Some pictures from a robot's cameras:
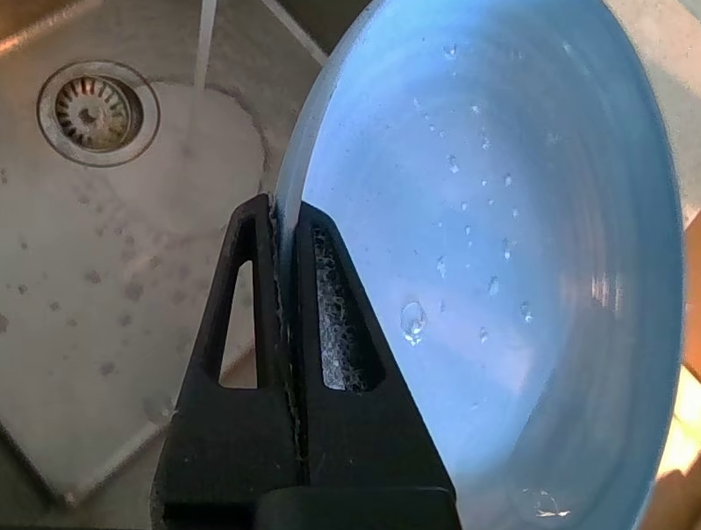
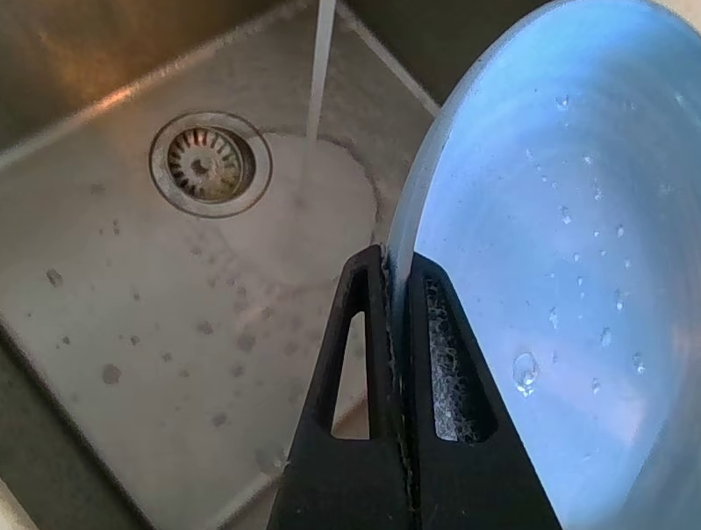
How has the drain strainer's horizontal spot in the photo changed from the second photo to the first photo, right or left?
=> Left.
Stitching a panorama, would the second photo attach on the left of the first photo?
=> Yes.
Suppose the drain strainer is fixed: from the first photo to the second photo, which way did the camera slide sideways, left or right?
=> Left.
